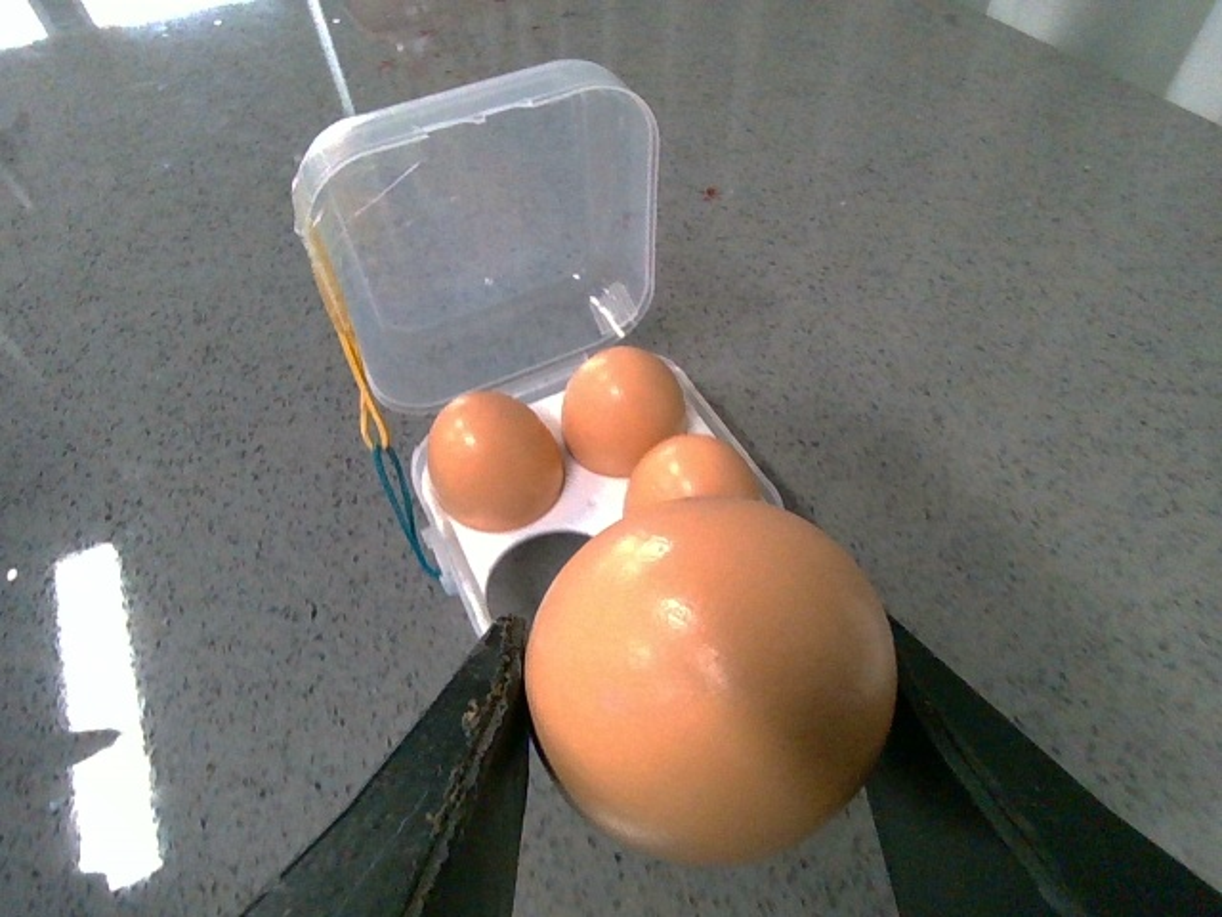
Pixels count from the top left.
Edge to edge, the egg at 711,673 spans 39 mm.
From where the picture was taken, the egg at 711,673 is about 73 mm away.
